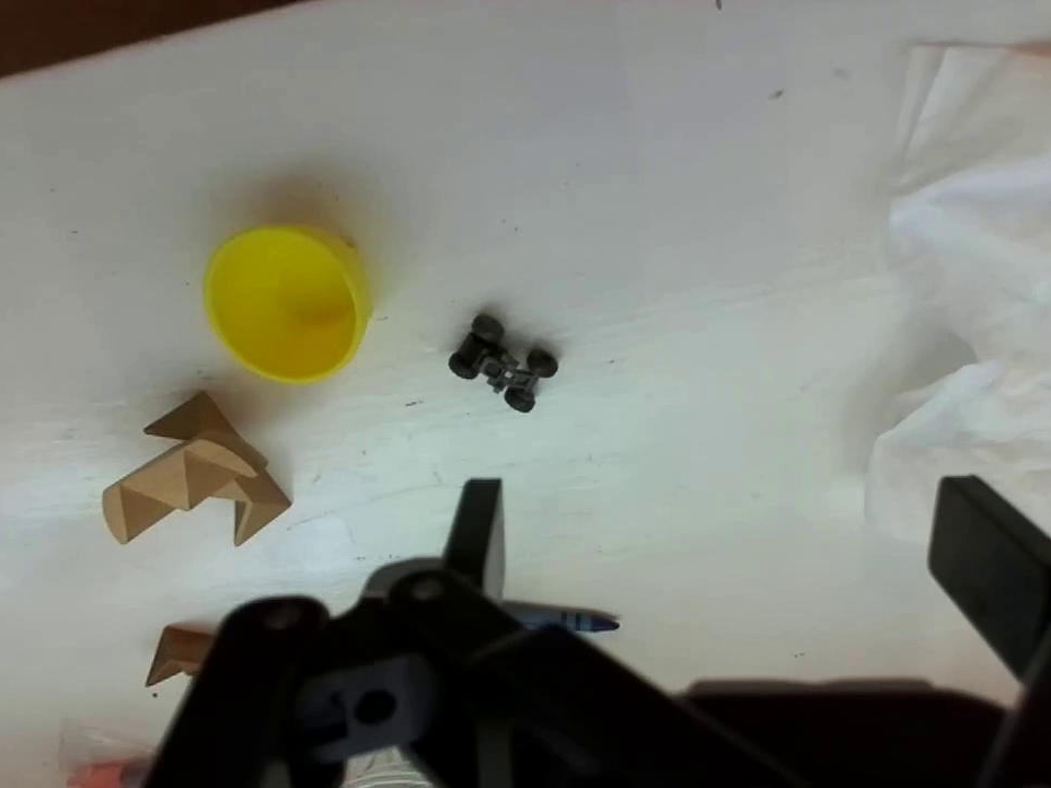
* **width of the yellow cup in scene (inches):** 2.5
* **the yellow cup z-depth (inches):** 12.4
